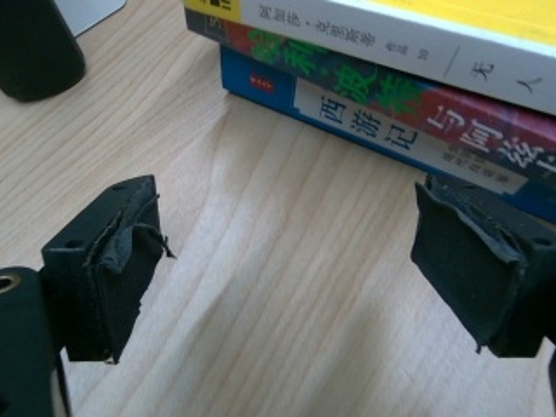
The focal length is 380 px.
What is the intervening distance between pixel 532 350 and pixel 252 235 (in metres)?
0.08

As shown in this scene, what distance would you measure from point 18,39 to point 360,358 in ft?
0.57

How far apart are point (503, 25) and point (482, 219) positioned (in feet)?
0.16

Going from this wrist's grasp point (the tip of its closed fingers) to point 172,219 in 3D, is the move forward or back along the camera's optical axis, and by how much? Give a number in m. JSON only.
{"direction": "forward", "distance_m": 0.022}

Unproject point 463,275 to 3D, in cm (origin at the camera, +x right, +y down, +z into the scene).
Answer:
(4.0, 1.4, 8.3)

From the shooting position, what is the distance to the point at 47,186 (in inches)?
5.56

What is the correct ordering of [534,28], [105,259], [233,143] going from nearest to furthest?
[105,259] → [534,28] → [233,143]

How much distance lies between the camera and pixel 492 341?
7.5 centimetres

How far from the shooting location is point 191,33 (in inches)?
7.36

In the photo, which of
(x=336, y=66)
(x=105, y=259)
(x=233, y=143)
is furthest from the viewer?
(x=233, y=143)

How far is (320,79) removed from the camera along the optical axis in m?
0.12

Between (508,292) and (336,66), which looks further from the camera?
(336,66)

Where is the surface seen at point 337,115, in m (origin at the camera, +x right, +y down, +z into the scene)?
(0.022, -0.035, 0.143)

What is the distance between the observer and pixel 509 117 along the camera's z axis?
3.84 inches

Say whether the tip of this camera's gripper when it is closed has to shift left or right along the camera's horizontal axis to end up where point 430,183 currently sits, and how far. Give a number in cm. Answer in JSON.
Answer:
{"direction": "right", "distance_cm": 3.1}

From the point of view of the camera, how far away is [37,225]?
0.436ft

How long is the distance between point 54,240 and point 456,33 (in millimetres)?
97

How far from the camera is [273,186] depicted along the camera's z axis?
14.2 cm

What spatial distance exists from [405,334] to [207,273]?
65 millimetres

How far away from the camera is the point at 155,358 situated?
111 mm

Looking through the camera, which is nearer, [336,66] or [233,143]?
[336,66]

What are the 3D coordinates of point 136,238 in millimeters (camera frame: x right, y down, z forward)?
(-31, 7, 82)

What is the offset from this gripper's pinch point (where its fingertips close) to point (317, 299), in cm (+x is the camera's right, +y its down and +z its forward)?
(0.6, 2.3, 0.8)

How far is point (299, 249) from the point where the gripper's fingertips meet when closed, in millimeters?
18

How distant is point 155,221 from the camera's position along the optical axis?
9.6 centimetres

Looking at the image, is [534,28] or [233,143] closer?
[534,28]

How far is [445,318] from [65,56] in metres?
0.18
